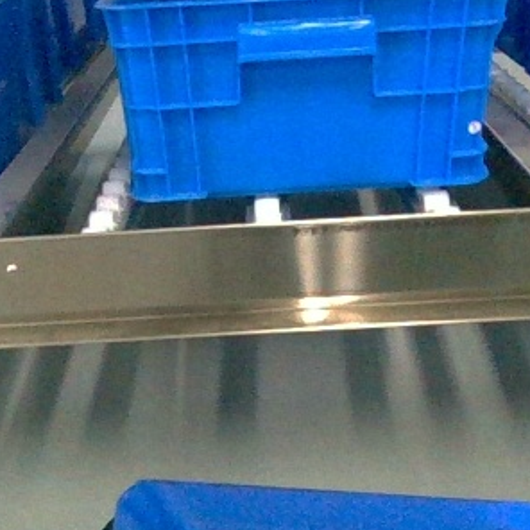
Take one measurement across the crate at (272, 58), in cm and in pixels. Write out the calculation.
True span ≈ 29.7 cm
Opposite edges: (119, 68), (491, 46)
Span in pixels = √((491 − 119)² + (68 − 46)²) = 373 px
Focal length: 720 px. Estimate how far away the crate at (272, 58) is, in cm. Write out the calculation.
Depth = focal length × true span / span in pixels = 720 × 29.7 / 373 = 57.3 cm
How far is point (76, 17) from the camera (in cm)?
112.7
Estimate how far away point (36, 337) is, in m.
0.619
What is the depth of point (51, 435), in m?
0.921
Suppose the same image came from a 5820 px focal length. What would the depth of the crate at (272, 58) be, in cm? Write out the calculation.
Depth = focal length × true span / span in pixels = 5820 × 29.7 / 373 = 463.4 cm
